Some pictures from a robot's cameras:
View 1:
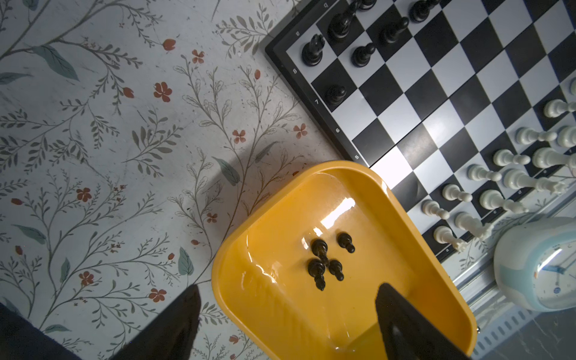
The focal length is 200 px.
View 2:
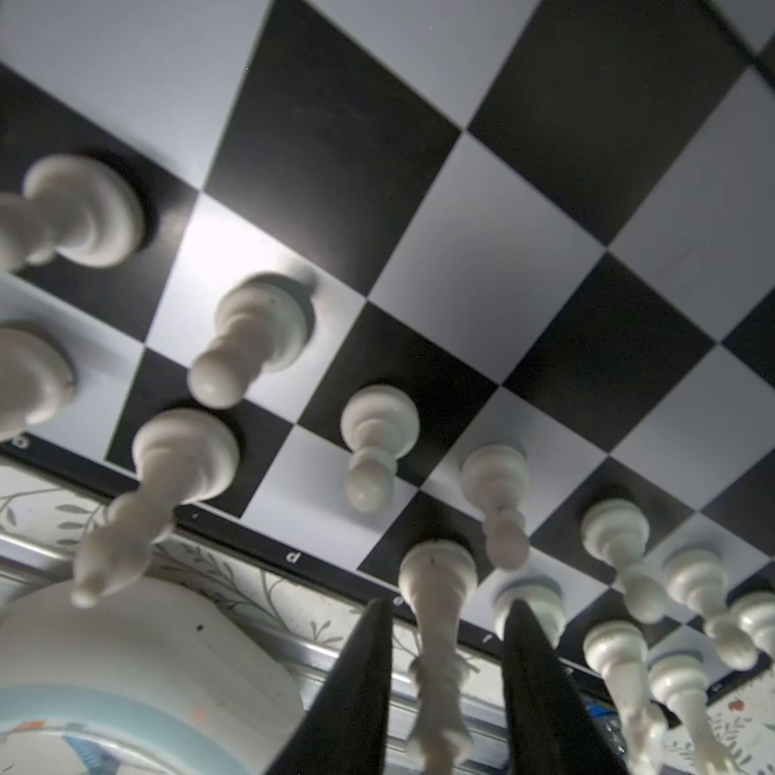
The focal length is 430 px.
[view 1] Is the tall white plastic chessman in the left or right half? right
